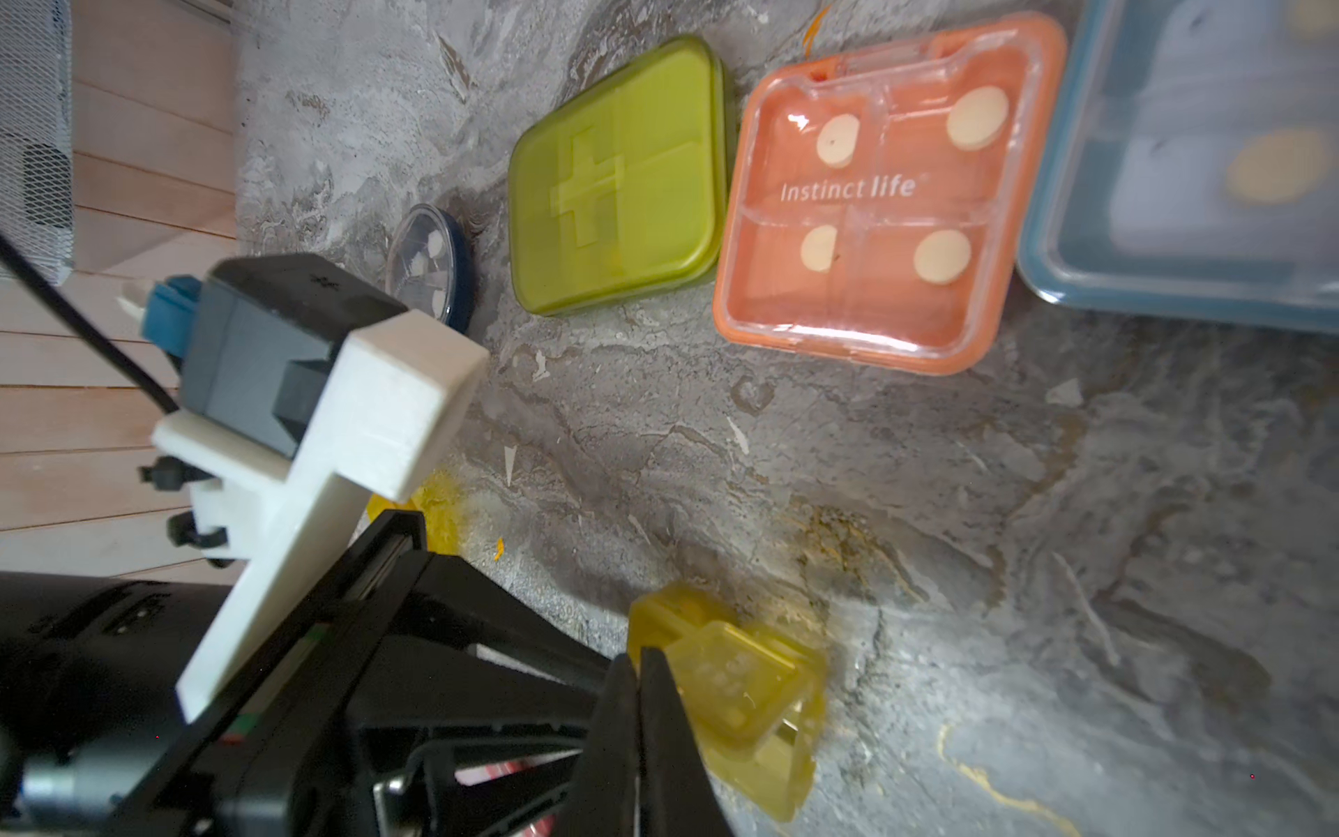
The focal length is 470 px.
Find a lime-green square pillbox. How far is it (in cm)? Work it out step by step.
Position in the image: (621, 167)
Edge pixels: (598, 82), (644, 293)
Apparent size = sqrt((644 - 598)^2 + (293 - 82)^2) = 216 px
Real size: about 7.0 cm
Depth = focal length * real size / apparent size = 470 * 7.0 / 216 = 15.2 cm
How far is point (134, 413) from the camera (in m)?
0.53
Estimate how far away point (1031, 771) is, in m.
0.11
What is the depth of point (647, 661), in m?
0.09
